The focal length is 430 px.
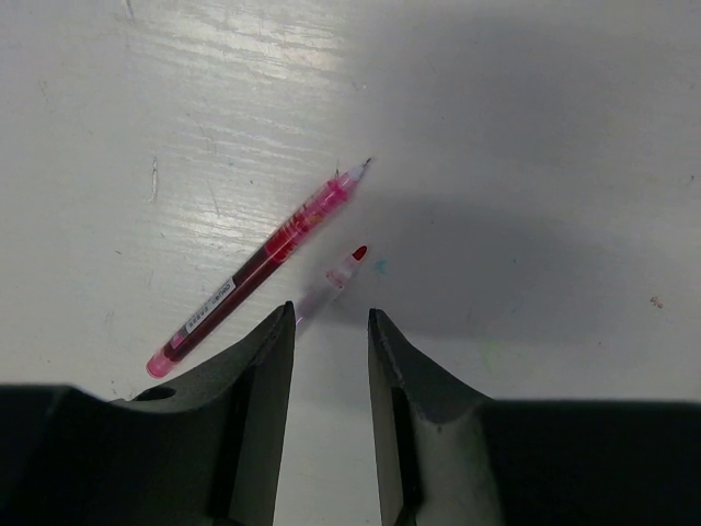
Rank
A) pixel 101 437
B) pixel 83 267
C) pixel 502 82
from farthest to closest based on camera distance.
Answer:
1. pixel 83 267
2. pixel 502 82
3. pixel 101 437

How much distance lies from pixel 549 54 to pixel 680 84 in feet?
0.136

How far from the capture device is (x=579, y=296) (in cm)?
15.9

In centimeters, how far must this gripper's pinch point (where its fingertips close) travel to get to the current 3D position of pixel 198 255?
5.7

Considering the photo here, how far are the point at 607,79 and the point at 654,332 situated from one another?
0.317ft

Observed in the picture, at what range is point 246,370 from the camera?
0.293 ft

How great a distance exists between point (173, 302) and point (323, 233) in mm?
68

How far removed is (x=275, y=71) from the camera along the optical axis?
5.32 inches

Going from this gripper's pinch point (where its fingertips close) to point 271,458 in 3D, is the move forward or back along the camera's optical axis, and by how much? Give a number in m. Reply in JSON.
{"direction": "back", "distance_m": 0.039}

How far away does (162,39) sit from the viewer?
13.3 centimetres

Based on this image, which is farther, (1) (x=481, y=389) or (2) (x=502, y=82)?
(1) (x=481, y=389)

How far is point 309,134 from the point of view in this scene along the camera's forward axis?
14.2 cm

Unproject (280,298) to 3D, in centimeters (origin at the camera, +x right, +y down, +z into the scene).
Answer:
(-2.6, 1.3, 16.7)

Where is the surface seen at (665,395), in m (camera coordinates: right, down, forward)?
(0.129, 0.053, 0.173)

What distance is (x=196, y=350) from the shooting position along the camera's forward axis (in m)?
0.179

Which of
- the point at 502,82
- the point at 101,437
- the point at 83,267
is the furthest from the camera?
the point at 83,267

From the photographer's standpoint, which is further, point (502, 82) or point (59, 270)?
point (59, 270)

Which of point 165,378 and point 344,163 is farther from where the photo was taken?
point 165,378

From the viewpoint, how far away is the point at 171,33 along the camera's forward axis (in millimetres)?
133

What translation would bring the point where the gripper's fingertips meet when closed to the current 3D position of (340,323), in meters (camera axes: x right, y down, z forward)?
(0.002, 0.005, 0.020)

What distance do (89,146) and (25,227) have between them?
4.5 centimetres

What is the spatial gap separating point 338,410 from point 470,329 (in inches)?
2.65

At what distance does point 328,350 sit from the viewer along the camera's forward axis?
0.175 metres

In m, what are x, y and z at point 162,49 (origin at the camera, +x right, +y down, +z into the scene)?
(-0.059, -0.068, 0.135)

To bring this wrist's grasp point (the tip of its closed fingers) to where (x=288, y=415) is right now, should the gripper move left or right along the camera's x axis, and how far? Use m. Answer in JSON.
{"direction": "left", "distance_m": 0.021}

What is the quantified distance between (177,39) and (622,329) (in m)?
0.187

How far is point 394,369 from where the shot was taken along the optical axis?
9.1 cm
